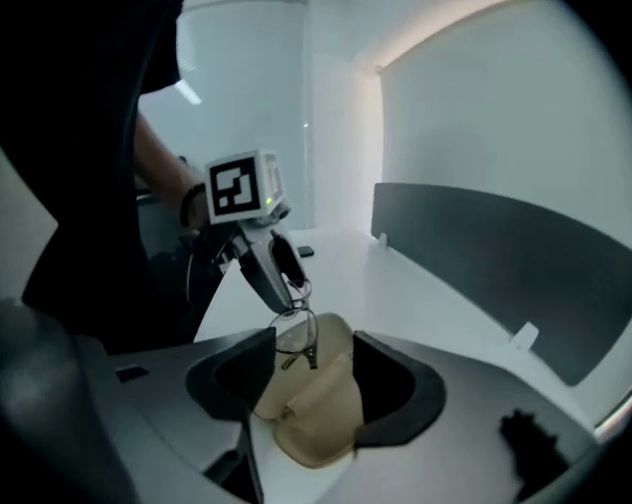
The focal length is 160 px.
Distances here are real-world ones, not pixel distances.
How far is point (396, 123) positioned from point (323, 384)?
0.969 m

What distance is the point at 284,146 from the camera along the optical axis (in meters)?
0.700

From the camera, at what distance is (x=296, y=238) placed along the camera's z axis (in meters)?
0.688

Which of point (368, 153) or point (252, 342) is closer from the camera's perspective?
point (252, 342)

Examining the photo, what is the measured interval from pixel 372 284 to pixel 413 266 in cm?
18.3

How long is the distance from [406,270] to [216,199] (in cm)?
48.1

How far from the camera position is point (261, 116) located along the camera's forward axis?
0.618m

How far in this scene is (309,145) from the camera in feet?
2.349

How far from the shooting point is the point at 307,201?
0.823 meters

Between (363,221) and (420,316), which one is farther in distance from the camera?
(363,221)

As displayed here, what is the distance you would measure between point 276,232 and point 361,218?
2.533 feet

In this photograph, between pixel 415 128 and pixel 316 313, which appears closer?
pixel 316 313

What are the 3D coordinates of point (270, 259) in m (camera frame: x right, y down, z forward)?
(-0.050, 0.009, 0.170)

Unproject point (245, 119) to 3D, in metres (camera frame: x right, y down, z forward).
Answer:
(-0.352, -0.666, 0.608)

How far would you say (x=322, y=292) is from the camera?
356 mm

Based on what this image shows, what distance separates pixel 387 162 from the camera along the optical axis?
72.2 cm

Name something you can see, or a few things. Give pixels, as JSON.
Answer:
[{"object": "glasses case", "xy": [316, 424]}]

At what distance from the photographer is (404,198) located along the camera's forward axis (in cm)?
45.5
